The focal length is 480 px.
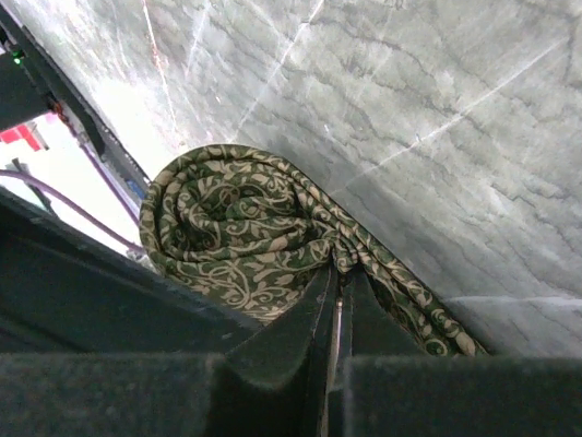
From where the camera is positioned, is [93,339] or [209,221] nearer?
[93,339]

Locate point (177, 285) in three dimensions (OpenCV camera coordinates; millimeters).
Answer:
(-27, 16, 120)

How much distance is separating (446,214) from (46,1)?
0.324 metres

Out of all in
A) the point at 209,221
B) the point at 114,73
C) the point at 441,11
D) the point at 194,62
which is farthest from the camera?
the point at 114,73

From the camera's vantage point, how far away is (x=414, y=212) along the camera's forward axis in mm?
109

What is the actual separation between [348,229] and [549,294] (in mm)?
60

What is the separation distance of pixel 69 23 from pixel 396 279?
27.6cm

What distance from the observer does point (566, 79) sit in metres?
0.059

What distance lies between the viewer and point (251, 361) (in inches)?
3.03

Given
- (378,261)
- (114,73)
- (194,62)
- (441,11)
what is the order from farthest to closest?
(114,73)
(194,62)
(378,261)
(441,11)

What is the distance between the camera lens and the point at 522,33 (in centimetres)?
6.1

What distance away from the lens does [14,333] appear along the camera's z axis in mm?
111

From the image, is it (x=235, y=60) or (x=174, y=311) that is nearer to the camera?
(x=174, y=311)

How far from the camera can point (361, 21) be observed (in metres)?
0.087

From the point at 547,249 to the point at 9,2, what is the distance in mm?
522

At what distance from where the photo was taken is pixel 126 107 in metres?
0.309

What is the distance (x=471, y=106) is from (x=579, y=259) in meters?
0.032

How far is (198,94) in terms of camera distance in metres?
0.185

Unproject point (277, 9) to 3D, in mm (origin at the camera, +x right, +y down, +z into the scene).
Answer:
(-3, -47, 108)

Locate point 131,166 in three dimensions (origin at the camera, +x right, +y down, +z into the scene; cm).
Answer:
(-13.4, -4.5, 43.0)

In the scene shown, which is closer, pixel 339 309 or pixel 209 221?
pixel 339 309

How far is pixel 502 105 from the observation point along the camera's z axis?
0.232 ft

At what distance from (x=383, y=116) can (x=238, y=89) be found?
67 mm
